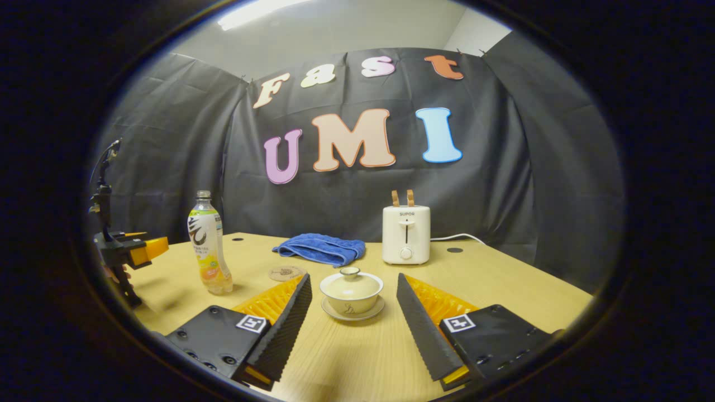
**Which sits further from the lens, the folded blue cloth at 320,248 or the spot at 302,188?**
the spot at 302,188

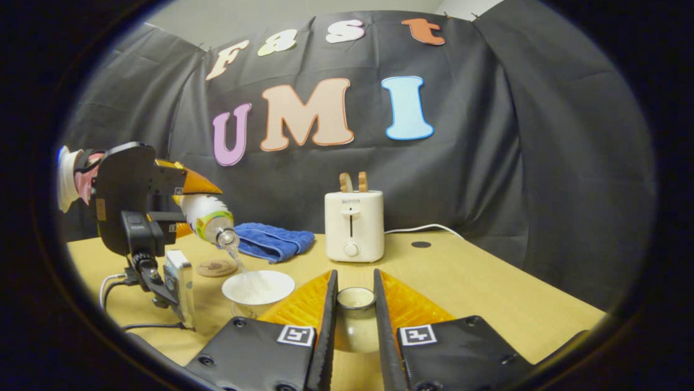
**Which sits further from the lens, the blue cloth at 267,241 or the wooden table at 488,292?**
the blue cloth

